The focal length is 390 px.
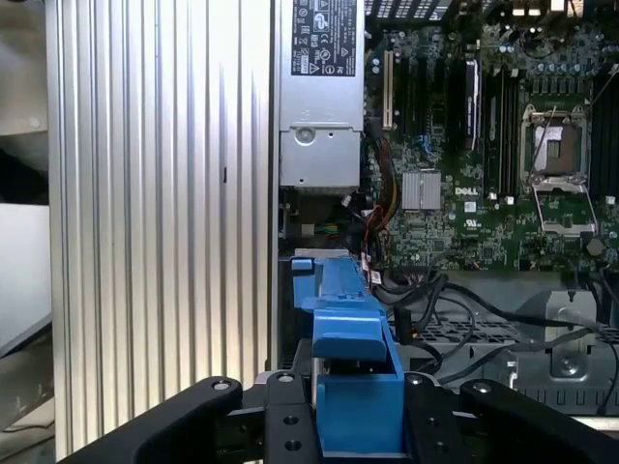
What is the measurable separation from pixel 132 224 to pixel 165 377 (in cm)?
19.3

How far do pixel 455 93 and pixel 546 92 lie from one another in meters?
0.12

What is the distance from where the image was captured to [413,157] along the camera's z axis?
0.44 meters

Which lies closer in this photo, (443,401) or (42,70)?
(443,401)

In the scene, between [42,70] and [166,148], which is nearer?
[166,148]

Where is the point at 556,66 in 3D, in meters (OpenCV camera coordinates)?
(0.279, -0.193, 0.427)

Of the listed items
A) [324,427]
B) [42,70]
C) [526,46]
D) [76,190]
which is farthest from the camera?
[42,70]

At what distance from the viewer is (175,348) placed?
1.547 feet

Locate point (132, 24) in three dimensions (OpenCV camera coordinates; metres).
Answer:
(-0.214, -0.258, 0.459)

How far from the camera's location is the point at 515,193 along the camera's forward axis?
429 mm

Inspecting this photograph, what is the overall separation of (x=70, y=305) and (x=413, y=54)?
0.51 metres

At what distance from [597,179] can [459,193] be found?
0.519 feet

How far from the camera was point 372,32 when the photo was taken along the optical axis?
0.43 meters

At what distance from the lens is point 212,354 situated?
0.47 meters

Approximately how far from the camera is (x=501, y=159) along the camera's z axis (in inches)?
16.49

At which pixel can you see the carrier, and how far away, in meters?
(353, 320), 0.106 meters

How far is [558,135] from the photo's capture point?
436 mm

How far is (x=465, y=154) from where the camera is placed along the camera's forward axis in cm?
38.7
